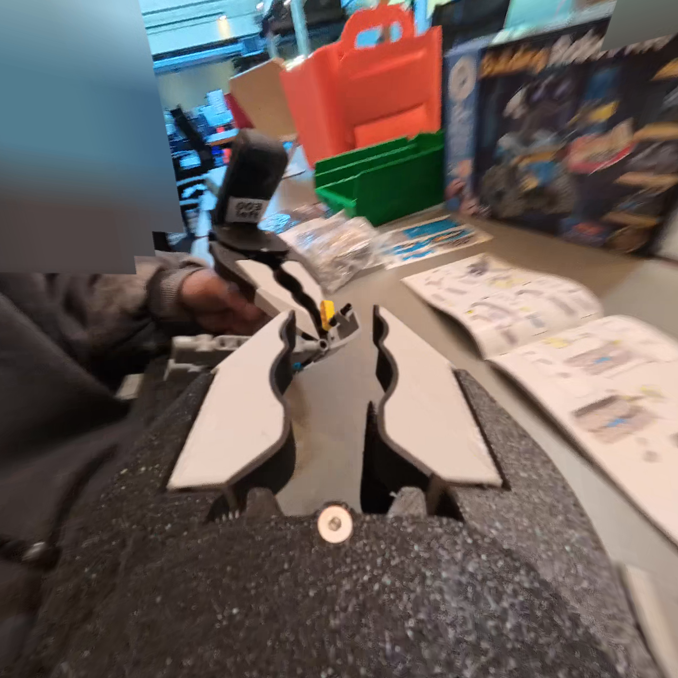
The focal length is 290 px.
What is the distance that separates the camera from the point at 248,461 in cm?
6.6

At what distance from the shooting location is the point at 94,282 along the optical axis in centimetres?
32.1

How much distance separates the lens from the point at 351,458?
225mm

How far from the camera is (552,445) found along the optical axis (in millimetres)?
206

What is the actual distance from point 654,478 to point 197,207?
1205mm

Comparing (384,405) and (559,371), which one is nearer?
(384,405)

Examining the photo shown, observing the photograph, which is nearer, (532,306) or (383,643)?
(383,643)

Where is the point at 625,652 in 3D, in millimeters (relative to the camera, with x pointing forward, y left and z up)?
(41, -41, -45)

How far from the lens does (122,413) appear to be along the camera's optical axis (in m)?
0.325

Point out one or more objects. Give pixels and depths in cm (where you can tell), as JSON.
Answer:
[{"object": "green bin", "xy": [386, 181], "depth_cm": 51.6}, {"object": "orange bag", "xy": [367, 88], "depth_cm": 62.3}, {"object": "printed box", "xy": [572, 144], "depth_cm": 34.7}, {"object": "plastic bag", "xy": [337, 248], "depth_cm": 41.8}, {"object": "assembly", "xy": [339, 332]}]

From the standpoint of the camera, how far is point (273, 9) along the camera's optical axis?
15.820 ft

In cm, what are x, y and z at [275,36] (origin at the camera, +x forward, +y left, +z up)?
(501.7, 109.3, 521.4)

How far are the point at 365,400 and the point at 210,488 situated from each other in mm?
210

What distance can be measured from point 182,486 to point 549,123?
0.508m

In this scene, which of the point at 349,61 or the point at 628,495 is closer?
the point at 628,495

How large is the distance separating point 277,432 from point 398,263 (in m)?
0.411

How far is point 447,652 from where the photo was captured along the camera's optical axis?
0.038 metres

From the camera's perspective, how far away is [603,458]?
0.188m
